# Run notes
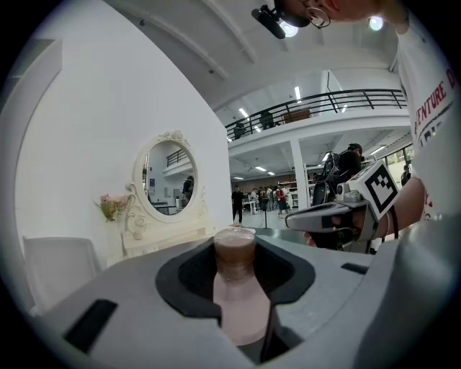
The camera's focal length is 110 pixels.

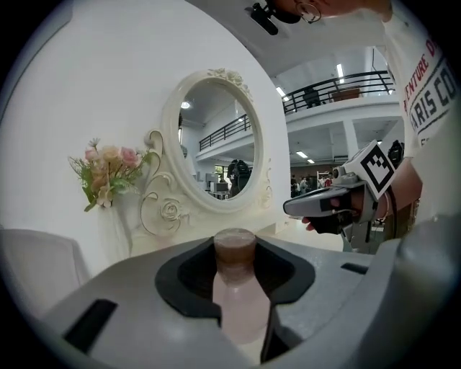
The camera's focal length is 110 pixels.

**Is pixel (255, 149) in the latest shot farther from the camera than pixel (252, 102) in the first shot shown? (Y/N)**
N

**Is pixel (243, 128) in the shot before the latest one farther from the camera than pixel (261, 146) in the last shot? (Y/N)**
Y

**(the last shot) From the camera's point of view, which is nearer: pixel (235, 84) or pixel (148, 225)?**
pixel (148, 225)

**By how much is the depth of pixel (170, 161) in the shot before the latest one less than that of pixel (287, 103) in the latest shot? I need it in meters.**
1.88

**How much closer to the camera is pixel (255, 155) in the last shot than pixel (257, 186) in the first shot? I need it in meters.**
4.33

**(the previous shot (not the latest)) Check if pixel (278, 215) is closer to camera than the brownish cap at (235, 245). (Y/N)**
N

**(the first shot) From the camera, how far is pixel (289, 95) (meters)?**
3.57

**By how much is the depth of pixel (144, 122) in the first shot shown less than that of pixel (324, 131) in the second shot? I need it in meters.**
1.64

